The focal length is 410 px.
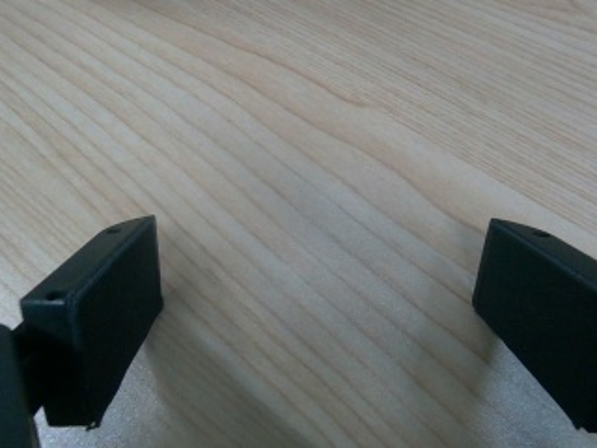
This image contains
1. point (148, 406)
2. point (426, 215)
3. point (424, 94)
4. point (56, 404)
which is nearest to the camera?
point (56, 404)

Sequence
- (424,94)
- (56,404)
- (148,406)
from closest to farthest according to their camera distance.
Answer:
(56,404) < (148,406) < (424,94)

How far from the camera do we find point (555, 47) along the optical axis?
5.99 inches

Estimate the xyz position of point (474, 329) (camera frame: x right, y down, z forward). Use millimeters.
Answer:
(43, 26, 102)

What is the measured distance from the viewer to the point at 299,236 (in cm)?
11.1

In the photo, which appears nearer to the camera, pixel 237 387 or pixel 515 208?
pixel 237 387

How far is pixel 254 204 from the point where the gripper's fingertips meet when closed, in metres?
0.020

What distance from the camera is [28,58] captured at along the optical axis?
138 mm

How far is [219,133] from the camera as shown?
12.6 cm

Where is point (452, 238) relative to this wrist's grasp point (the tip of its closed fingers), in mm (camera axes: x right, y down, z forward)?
(39, -3, 1)

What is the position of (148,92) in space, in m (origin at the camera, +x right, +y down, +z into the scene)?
(-0.050, -0.044, 0.133)

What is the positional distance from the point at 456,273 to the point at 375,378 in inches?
1.40

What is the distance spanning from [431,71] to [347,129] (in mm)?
41

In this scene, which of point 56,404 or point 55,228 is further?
point 55,228

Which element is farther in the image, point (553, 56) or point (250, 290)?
point (553, 56)

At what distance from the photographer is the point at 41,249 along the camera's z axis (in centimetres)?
10.5

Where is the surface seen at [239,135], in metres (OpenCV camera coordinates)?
(-0.019, -0.028, 0.127)

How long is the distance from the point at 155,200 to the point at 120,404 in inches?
2.10

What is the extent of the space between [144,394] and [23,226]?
59 mm

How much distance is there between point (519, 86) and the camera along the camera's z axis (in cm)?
14.2

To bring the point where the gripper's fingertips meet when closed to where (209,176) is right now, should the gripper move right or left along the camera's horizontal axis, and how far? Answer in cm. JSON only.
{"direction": "left", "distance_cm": 2.9}

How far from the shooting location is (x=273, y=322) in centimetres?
9.9

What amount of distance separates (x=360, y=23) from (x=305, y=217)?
0.087m

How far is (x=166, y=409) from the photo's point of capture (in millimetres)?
89

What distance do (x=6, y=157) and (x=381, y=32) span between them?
0.135 meters

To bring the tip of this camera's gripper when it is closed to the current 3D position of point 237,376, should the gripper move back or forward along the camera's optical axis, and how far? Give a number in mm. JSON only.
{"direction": "back", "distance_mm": 19}

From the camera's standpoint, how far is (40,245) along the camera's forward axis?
0.105 m
